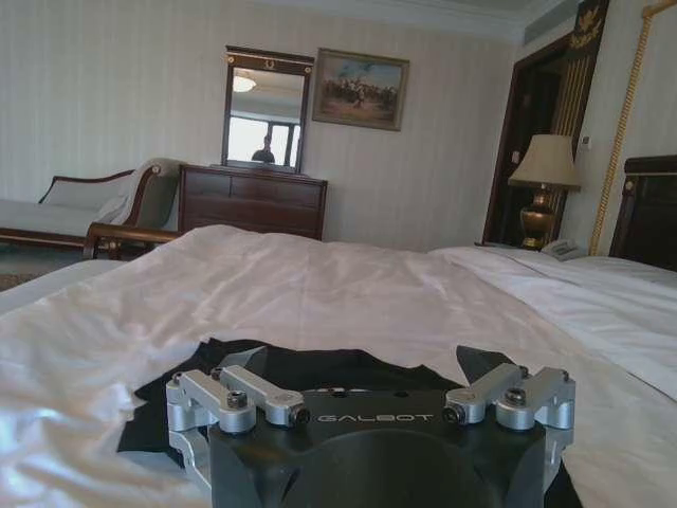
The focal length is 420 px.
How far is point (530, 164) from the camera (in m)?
2.52
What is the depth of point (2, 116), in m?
3.44
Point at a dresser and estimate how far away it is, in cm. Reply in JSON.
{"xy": [255, 200], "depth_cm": 326.0}
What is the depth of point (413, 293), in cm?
110.9
